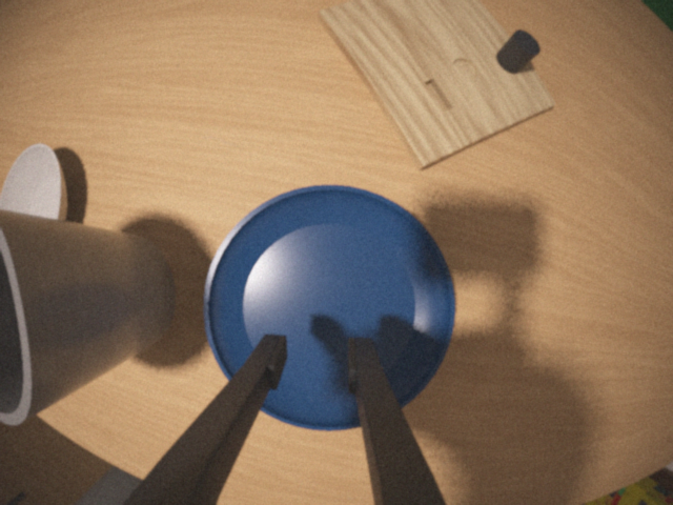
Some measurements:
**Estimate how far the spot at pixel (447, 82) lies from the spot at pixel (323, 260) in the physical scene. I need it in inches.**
5.7 inches

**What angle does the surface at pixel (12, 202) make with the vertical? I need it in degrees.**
38°

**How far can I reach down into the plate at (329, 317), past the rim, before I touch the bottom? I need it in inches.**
0.6 inches

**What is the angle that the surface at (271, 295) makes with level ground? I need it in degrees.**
0°

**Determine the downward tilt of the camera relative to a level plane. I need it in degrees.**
88°

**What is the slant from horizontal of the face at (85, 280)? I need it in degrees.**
88°

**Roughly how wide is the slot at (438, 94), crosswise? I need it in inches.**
0.3 inches

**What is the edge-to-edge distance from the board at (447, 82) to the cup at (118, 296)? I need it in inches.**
6.7 inches

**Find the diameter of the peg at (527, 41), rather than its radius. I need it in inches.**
0.9 inches

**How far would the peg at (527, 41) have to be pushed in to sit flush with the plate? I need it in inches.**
1.2 inches

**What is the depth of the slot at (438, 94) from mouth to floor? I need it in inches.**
0.3 inches

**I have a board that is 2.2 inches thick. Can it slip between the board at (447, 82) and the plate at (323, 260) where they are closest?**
nope

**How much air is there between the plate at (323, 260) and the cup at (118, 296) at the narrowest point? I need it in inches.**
1.1 inches

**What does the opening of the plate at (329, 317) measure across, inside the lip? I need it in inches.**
5.5 inches

